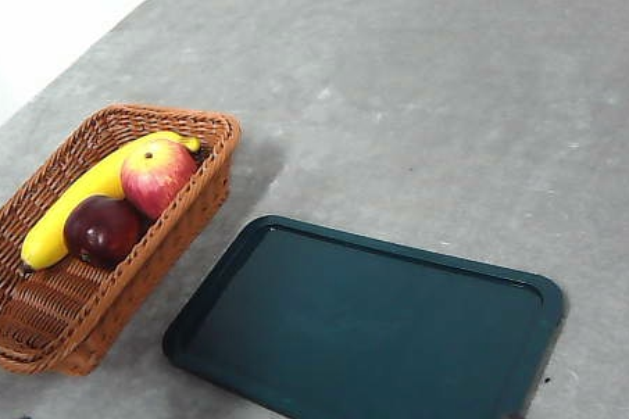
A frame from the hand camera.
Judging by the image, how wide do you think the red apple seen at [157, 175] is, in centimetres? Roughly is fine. about 7 centimetres
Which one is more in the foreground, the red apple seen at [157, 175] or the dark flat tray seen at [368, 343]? the dark flat tray
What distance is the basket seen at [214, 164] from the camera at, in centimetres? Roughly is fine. about 54 centimetres
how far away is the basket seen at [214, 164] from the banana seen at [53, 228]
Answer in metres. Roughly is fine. about 0.16 metres
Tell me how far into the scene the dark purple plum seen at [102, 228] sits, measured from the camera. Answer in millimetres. about 527 millimetres
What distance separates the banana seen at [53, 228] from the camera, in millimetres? about 563 millimetres
